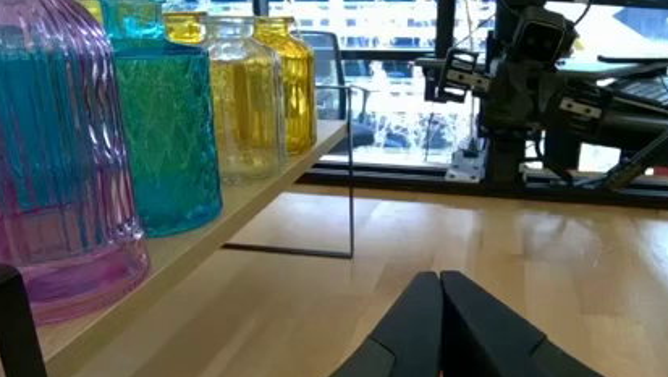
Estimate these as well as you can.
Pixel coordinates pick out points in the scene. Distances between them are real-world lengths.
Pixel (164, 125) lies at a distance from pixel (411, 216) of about 45 centimetres.
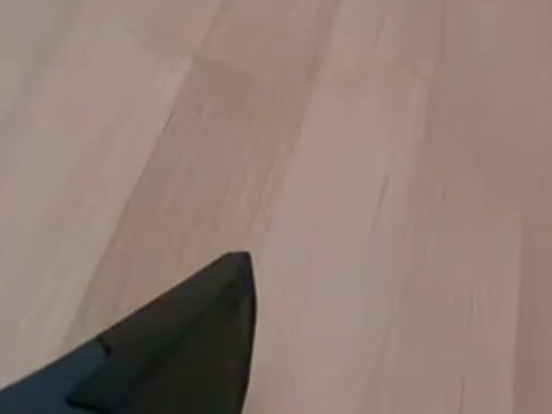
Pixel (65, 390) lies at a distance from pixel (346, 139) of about 20 centimetres.
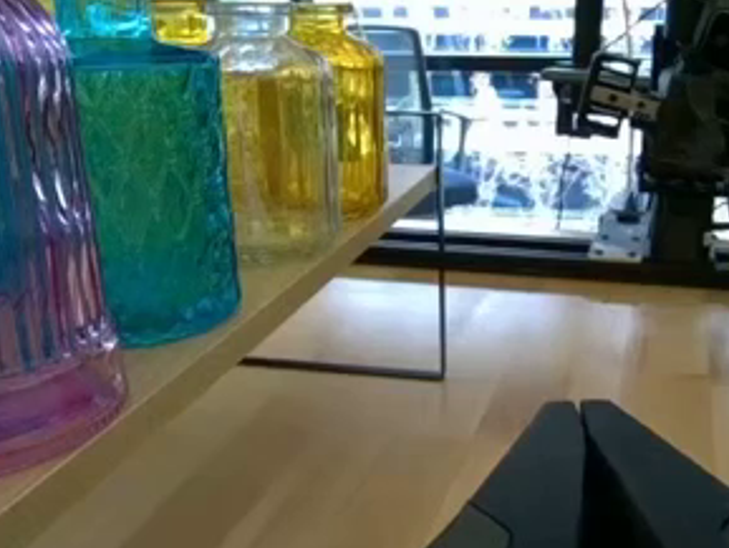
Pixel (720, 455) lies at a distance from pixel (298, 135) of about 30 centimetres.
